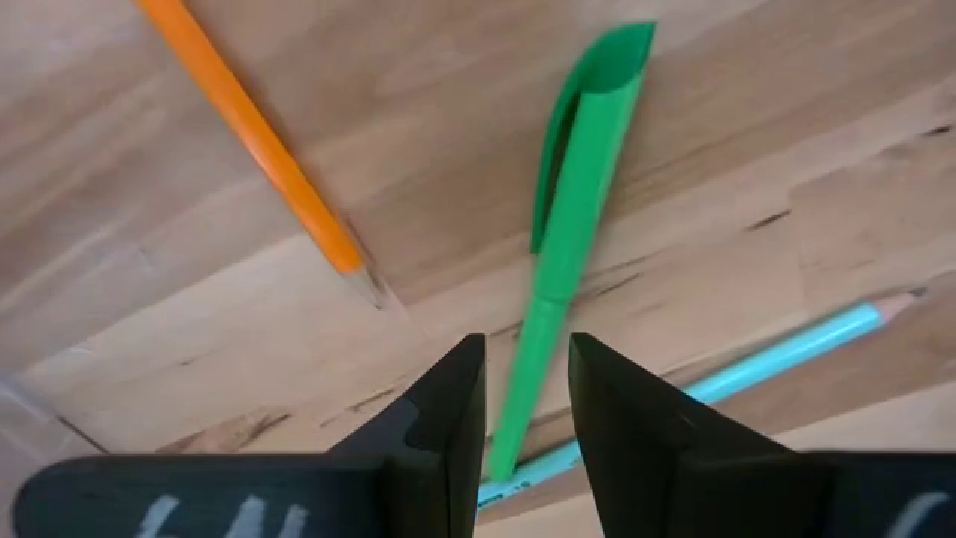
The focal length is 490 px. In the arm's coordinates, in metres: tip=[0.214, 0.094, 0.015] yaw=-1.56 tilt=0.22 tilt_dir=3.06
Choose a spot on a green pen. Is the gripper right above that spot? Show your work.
Green pen: pixel (575, 224)
Going straight down, the gripper lands at: (529, 297)
Gap right in the picture ≈ 0.009 m
Gap up in the picture ≈ 0.022 m
Picture right, in the arm's axes = (cos(yaw), sin(yaw)) = (cos(-1.56), sin(-1.56)) = (0.011, -1.000)
Picture up, in the arm's axes = (-sin(yaw), cos(yaw)) = (1.000, 0.011)
Move = gap right × picture right + gap up × picture up = 0.009 × (0.011, -1.000) + 0.022 × (1.000, 0.011) = (0.022, -0.009) m
Goal = tip + move = (0.214, 0.094) + (0.022, -0.009) = (0.236, 0.085) m
Length of the move = √(0.022² + (-0.009)²) = 0.024 m
Lined up (within 0.02 m)? 0.024 ≥ 0.02, so no
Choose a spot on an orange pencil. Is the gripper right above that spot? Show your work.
Orange pencil: pixel (256, 142)
Going straight down, the gripper lands at: (529, 297)
Gap right in the picture ≈ -0.064 m
Gap up in the picture ≈ 0.041 m
Picture right, in the arm's axes = (cos(yaw), sin(yaw)) = (cos(-1.56), sin(-1.56)) = (0.011, -1.000)
Picture up, in the arm's axes = (-sin(yaw), cos(yaw)) = (1.000, 0.011)
Move = gap right × picture right + gap up × picture up = -0.064 × (0.011, -1.000) + 0.041 × (1.000, 0.011) = (0.040, 0.064) m
Goal = tip + move = (0.214, 0.094) + (0.040, 0.064) = (0.254, 0.158) m
Length of the move = √(0.040² + 0.064²) = 0.075 m
Lined up (within 0.02 m)? 0.075 ≥ 0.02, so no
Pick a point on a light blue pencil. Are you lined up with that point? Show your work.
Light blue pencil: pixel (777, 359)
Going straight down, the gripper lands at: (529, 297)
Gap right in the picture ≈ 0.074 m
Gap up in the picture ≈ -0.024 m
Picture right, in the arm's axes = (cos(yaw), sin(yaw)) = (cos(-1.56), sin(-1.56)) = (0.011, -1.000)
Picture up, in the arm's axes = (-sin(yaw), cos(yaw)) = (1.000, 0.011)
Move = gap right × picture right + gap up × picture up = 0.074 × (0.011, -1.000) + (-0.024) × (1.000, 0.011) = (-0.023, -0.074) m
Goal = tip + move = (0.214, 0.094) + (-0.023, -0.074) = (0.191, 0.020) m
Length of the move = √((-0.023)² + (-0.074)²) = 0.077 m
Lined up (within 0.02 m)? 0.077 ≥ 0.02, so no
